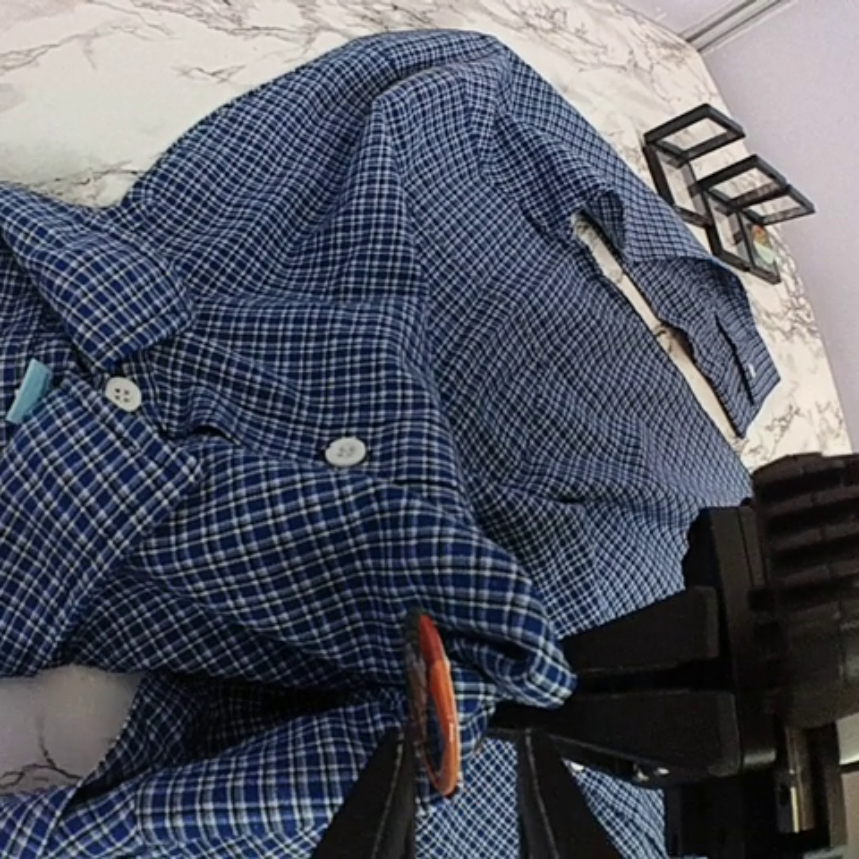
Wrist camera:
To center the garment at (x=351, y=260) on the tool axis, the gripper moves 4.6 cm to the left and 5.6 cm up.
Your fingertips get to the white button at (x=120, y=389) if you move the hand 10.2 cm to the left, 3.5 cm up and 8.8 cm forward.
